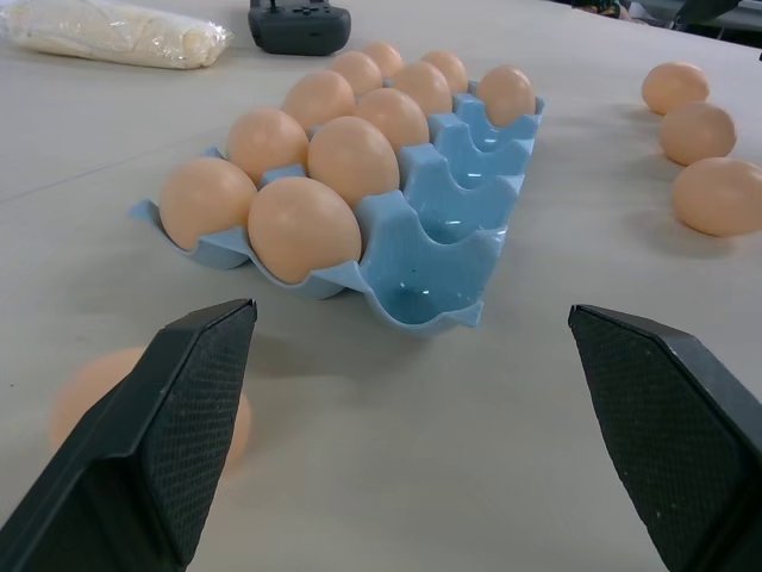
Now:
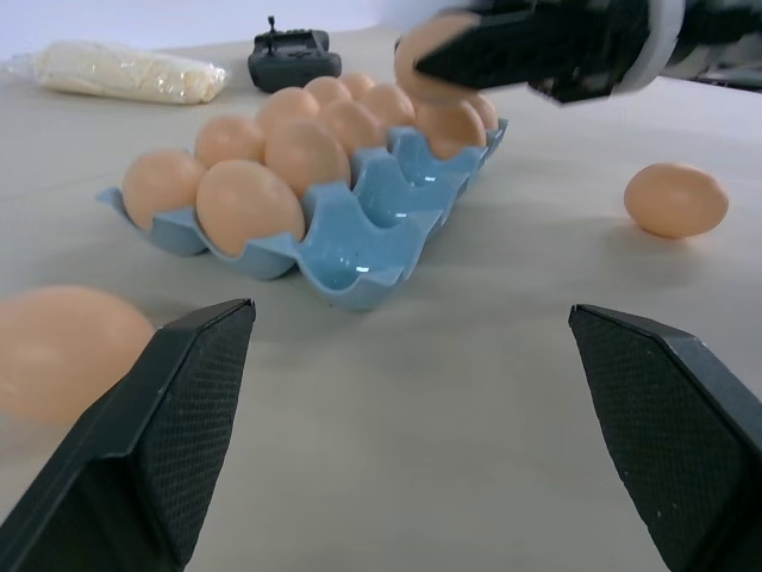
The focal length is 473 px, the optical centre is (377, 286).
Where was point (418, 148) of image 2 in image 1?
[463, 141]
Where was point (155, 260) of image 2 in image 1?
[192, 273]
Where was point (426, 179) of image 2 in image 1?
[471, 175]
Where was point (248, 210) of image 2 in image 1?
[305, 233]
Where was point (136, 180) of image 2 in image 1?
[176, 195]
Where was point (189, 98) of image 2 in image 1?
[189, 62]
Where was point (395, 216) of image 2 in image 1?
[446, 224]
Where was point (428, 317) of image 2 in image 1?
[493, 340]
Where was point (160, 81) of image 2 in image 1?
[156, 43]
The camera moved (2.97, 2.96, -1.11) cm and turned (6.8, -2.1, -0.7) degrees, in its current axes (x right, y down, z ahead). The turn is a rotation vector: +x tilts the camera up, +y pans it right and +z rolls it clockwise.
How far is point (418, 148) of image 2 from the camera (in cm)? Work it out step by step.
Match in image 1: (463, 141)
Lens distortion: small
Corrected for the turn = (463, 141) rotated by (-6.8, 2.1, 0.7) degrees = (480, 201)
Parallax in x = 480 − 418 = 62 px
Pixels from centre = 480 − 377 = 103 px
Depth = (focal length × move right − pixels from centre × move ahead) ÷ parallax = (473 × 2.97 − 103 × (-1.11)) ÷ 62 = (1404.81 − (-114.33)) ÷ 62 = 1519.14 ÷ 62 = 24.5 cm
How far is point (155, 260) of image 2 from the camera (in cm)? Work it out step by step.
Match in image 1: (192, 273)
Lens distortion: small
Corrected for the turn = (192, 273) rotated by (-6.8, 2.1, 0.7) degrees = (211, 327)
Parallax in y = 327 − 260 = 67 px
Pixels from centre = 327 − 286 = 41 px
Depth = (focal length × move down − pixels from centre × move ahead) ÷ parallax = (473 × 2.96 − 41 × (-1.11)) ÷ 67 = (1400.08 − (-45.51)) ÷ 67 = 1445.59 ÷ 67 = 21.6 cm
